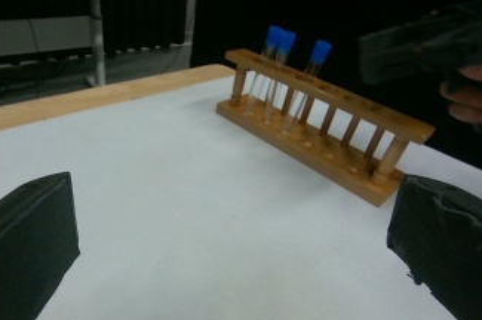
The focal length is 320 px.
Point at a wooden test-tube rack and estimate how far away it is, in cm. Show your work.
Position in the image: (367, 174)
Edges: (233, 92), (397, 162)
Size in pixels = √((397 - 233)² + (162 - 92)²) = 178 px
Real size ≈ 21.4 cm
Distance = focal length × real size / size in pixels = 320 × 21.4 / 178 = 38.5 cm
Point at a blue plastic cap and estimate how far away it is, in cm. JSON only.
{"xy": [322, 46], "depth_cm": 33.4}
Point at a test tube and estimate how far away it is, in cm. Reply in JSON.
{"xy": [275, 31], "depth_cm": 35.4}
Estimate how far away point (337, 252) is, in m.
0.275
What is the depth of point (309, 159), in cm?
37.0
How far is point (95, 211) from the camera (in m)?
0.278
